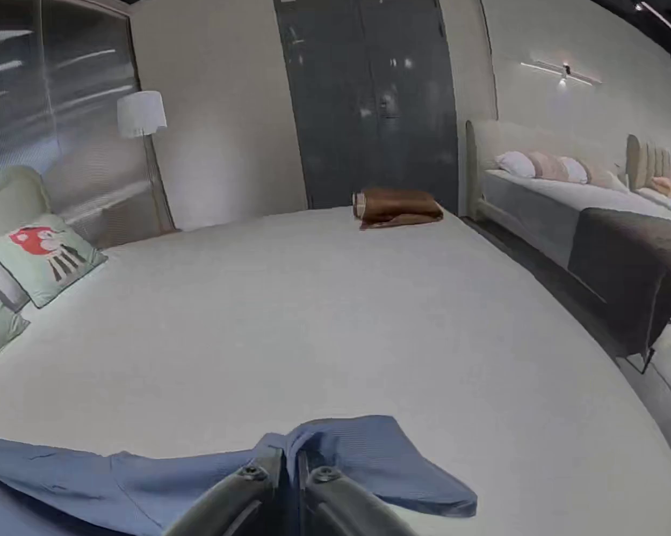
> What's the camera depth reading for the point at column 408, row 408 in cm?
32.4 cm
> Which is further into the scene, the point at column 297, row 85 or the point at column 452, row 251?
the point at column 297, row 85
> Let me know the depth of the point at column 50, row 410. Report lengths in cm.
31.6 cm
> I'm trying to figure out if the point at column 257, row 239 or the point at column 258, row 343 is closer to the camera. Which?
the point at column 258, row 343
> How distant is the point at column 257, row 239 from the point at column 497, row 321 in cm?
76.0 cm
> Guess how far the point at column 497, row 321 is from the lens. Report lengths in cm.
46.9 cm
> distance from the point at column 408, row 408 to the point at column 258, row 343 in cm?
25.7 cm
